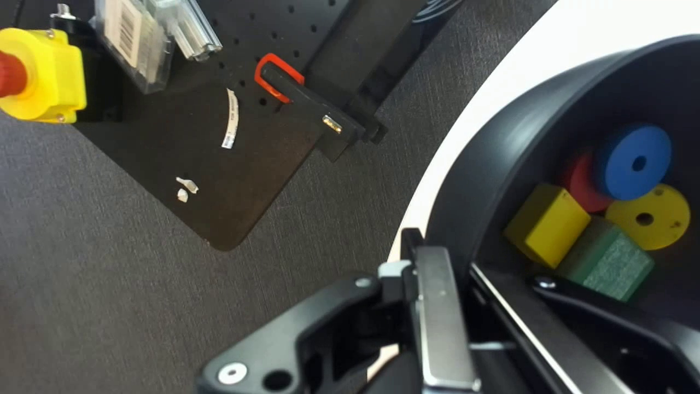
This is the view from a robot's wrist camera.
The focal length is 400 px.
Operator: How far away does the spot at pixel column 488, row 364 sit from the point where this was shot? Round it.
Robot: 7 cm
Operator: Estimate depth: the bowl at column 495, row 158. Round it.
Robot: 13 cm
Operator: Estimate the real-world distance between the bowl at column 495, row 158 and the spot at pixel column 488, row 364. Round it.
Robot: 7 cm
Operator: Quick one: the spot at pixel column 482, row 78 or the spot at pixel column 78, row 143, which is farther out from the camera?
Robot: the spot at pixel column 78, row 143
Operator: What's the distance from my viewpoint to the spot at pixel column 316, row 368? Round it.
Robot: 9 cm
